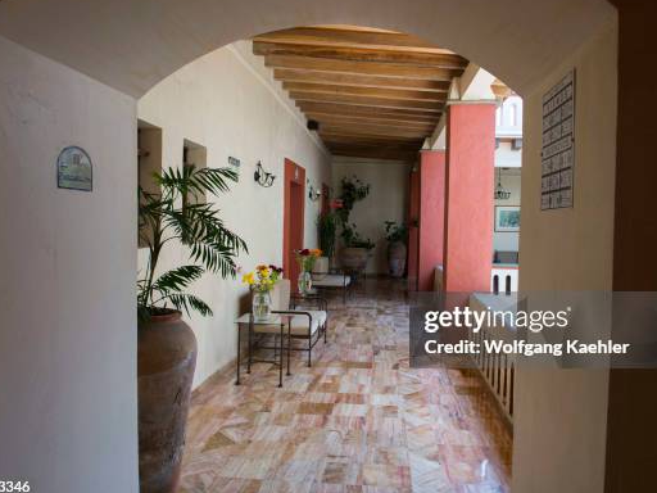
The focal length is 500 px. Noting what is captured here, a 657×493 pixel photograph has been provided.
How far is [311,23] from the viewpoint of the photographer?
1847 mm

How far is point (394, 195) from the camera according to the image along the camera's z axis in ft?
41.6

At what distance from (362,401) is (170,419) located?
6.01ft

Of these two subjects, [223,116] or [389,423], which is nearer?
[389,423]

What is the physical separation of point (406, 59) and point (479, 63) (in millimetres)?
2940

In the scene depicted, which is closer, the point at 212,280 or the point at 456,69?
the point at 212,280

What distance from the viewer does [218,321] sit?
14.2 ft

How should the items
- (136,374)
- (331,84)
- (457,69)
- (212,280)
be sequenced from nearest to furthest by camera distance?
1. (136,374)
2. (212,280)
3. (457,69)
4. (331,84)

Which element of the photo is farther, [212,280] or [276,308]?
[276,308]

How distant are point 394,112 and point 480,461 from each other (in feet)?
17.3

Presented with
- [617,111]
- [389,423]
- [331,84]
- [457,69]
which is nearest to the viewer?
[617,111]

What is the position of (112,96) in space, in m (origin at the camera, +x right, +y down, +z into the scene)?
(-0.77, -0.53, 1.79)

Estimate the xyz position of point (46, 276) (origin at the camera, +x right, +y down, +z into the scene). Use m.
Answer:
(-0.81, 0.09, 1.47)

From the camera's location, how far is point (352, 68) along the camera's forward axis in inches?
198

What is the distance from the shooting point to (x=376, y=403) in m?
3.76

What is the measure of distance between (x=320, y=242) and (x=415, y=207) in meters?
2.20

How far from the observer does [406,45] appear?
4168 millimetres

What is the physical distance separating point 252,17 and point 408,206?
11151mm

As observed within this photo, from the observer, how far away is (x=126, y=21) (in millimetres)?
1481

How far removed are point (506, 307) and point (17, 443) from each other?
3.41 m

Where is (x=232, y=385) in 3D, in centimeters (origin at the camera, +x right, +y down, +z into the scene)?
(-78, 114, 413)

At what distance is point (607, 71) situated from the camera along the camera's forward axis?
1.18 m

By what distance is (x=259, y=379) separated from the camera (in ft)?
14.2
